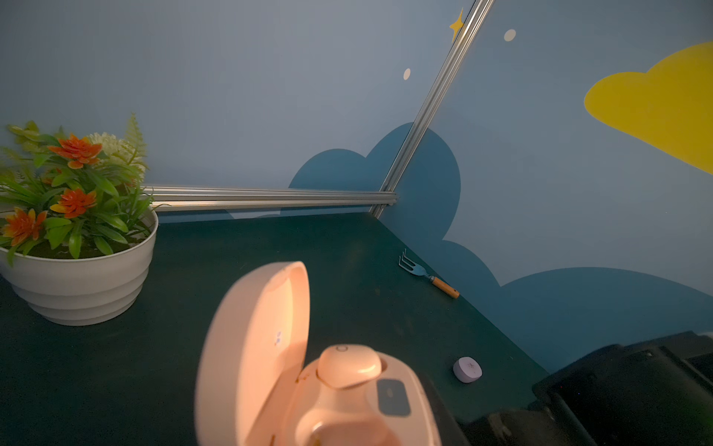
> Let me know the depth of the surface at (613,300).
approximately 23.2 inches
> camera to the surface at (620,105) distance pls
approximately 21.0 inches
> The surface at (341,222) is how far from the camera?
approximately 29.9 inches
